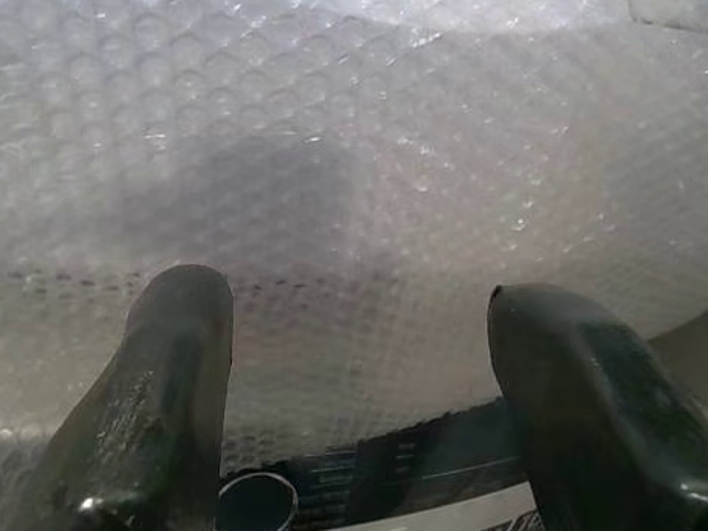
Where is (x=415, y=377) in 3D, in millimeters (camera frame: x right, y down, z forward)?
(27, 50, 281)

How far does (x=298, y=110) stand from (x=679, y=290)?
21.9 centimetres

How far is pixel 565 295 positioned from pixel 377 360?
0.180 m

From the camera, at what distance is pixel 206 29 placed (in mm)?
152

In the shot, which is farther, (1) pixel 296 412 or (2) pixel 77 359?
(1) pixel 296 412

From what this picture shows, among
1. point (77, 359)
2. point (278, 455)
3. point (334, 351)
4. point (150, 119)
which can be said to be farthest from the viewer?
point (278, 455)

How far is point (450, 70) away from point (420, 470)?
27.9 centimetres

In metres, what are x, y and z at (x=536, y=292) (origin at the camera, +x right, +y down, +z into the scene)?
(0.027, 0.004, 0.094)

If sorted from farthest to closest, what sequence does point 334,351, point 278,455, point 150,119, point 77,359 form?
point 278,455 → point 334,351 → point 77,359 → point 150,119

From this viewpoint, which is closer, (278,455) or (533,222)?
(533,222)

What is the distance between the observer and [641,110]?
0.222 meters

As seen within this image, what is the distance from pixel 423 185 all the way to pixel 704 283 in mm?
175

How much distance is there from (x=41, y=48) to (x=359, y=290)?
0.132 meters

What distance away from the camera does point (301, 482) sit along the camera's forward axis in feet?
1.139

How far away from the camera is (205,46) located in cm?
15.5

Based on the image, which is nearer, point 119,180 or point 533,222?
point 119,180

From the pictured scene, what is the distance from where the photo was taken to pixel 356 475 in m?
0.363

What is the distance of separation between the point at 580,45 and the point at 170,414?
0.587ft

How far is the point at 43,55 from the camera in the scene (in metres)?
0.143

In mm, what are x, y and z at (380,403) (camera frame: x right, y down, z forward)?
(12, 64, 292)

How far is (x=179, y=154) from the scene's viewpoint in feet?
0.569

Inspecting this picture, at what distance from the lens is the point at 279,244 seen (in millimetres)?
204

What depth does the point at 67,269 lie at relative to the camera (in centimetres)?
18.4
